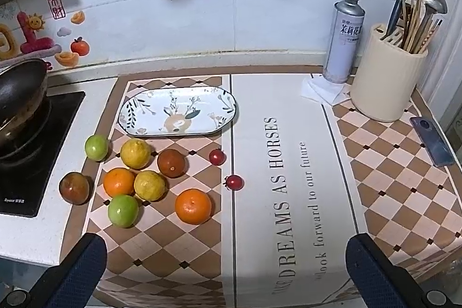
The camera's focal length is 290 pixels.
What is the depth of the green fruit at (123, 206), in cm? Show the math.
Actual span ≈ 5.8 cm
Endpoints: (123, 194), (123, 227)
Span in pixels = 227 - 194 = 33 px
Distance from the camera = focal length × actual span / span in pixels = 290 × 5.8 / 33 = 51.0 cm
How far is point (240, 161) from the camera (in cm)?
58.8
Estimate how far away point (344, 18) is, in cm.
58.7
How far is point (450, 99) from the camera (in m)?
0.68
